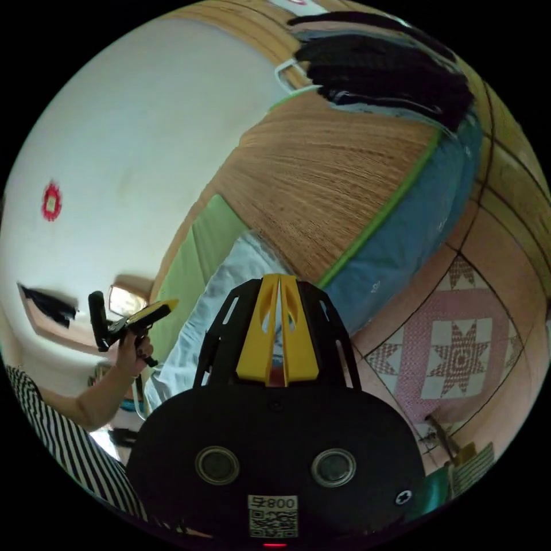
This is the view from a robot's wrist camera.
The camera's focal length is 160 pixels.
How far off is pixel <245, 202> from whoever took this picture, in cm? Roughly is fine. -> 54 centimetres
distance camera pixel <159, 341>
[cm] Roughly is fine. -> 82 centimetres
I'm trying to tell which is farther from the camera, pixel <148, 241> or pixel <165, 382>. -> Pixel <148, 241>
Is pixel <320, 150> farther from the camera than pixel <241, 417>? Answer yes or no. -> Yes
What's the camera depth reading for pixel <220, 232>, in cm? Roughly is fine. -> 59 centimetres
What's the as-the-crow-flies distance from pixel <159, 341> to pixel <165, 382>, in cm? Roughly is fine. -> 30 centimetres
What is the true 3D distance from pixel <320, 150> to pixel <148, 241>, in cm? Roughly is fine. -> 136 centimetres
